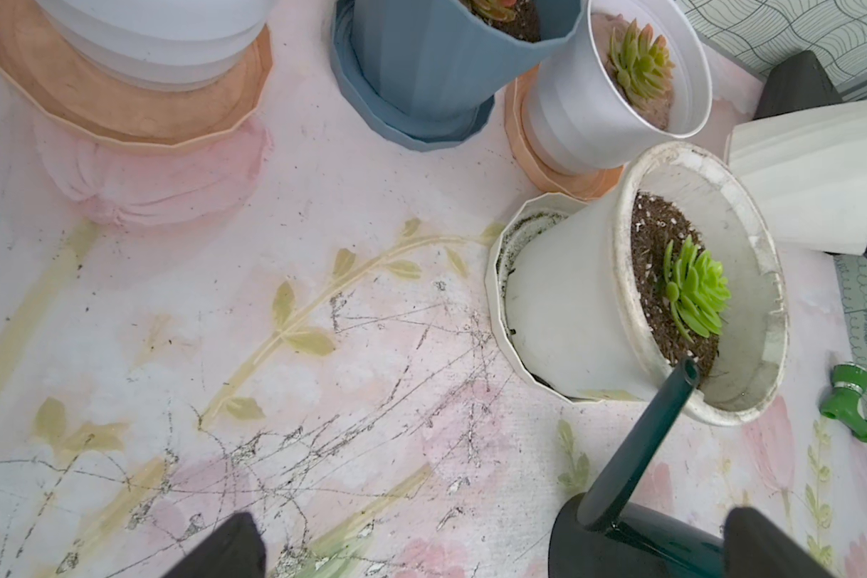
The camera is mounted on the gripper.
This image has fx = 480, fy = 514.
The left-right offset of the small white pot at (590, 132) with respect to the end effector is 3 in to the right.
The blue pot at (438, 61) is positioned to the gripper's left.
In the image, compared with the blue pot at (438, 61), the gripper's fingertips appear lower.
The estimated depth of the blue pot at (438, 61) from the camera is 11 in.
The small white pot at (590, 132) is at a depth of 14 in.
